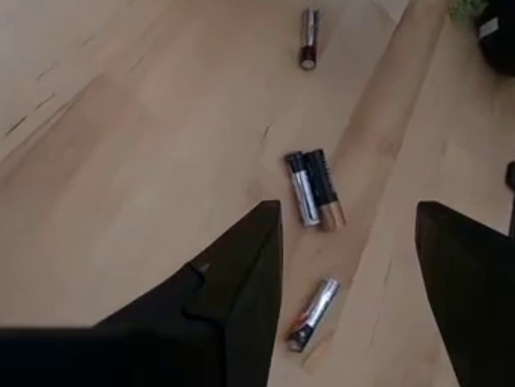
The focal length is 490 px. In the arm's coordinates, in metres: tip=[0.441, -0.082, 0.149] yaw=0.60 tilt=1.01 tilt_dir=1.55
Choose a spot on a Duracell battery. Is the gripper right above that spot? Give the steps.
Duracell battery: pixel (316, 163)
Going straight down, the gripper lands at: (102, 281)
Error right in the picture ≈ 0.105 m
Error up in the picture ≈ 0.074 m
Picture right, in the arm's axes = (cos(yaw), sin(yaw)) = (cos(0.60), sin(0.60)) = (0.825, 0.565)
Picture up, in the arm's axes = (-sin(yaw), cos(yaw)) = (-0.565, 0.825)
Move = error right × picture right + error up × picture up = 0.105 × (0.825, 0.565) + 0.074 × (-0.565, 0.825) = (0.045, 0.120) m
Target = tip + move = (0.441, -0.082) + (0.045, 0.120) = (0.486, 0.038) m
Length of the move = √(0.045² + 0.120²) = 0.128 m
Lined up (within 0.02 m)? 0.128 ≥ 0.02, so no
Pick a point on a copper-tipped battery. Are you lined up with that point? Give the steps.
Copper-tipped battery: pixel (312, 14)
Going straight down, the gripper lands at: (102, 281)
Error right in the picture ≈ 0.102 m
Error up in the picture ≈ 0.180 m
Picture right, in the arm's axes = (cos(yaw), sin(yaw)) = (cos(0.60), sin(0.60)) = (0.825, 0.565)
Picture up, in the arm's axes = (-sin(yaw), cos(yaw)) = (-0.565, 0.825)
Move = error right × picture right + error up × picture up = 0.102 × (0.825, 0.565) + 0.180 × (-0.565, 0.825) = (-0.018, 0.206) m
Target = tip + move = (0.441, -0.082) + (-0.018, 0.206) = (0.423, 0.124) m
Length of the move = √((-0.018)² + 0.206²) = 0.207 m
Lined up (within 0.02 m)? 0.207 ≥ 0.02, so no
